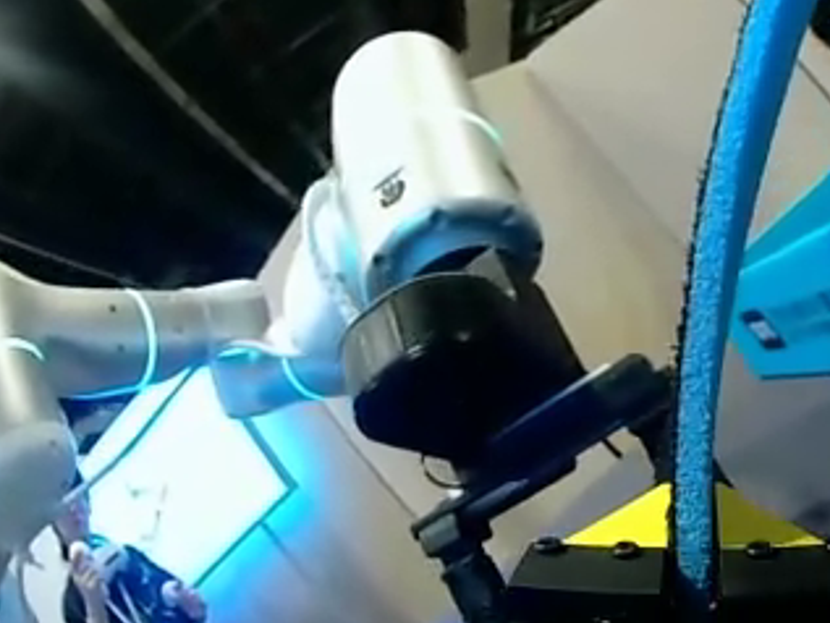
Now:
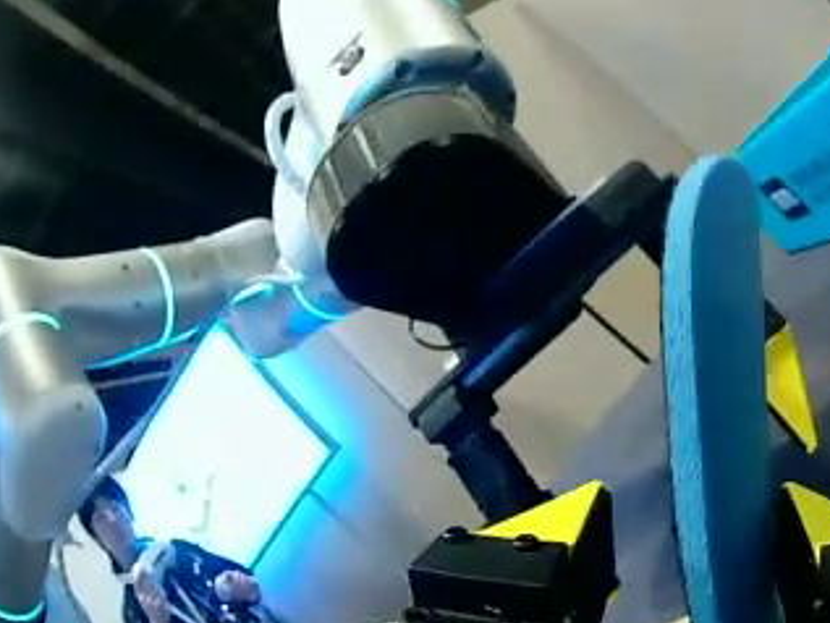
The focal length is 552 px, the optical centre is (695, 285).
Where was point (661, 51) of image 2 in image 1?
[661, 139]
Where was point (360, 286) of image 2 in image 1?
moved
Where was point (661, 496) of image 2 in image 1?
hidden
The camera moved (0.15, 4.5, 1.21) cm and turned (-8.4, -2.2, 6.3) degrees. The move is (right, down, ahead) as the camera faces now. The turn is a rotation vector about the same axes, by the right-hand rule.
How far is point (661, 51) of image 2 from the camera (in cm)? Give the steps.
Match in image 1: (661, 139)
Lens distortion: too large to triangulate
Estimated depth: about 184.2 cm
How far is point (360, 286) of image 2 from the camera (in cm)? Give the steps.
Match in image 1: it moved, so can't triangulate
Estimated depth: about 14.1 cm
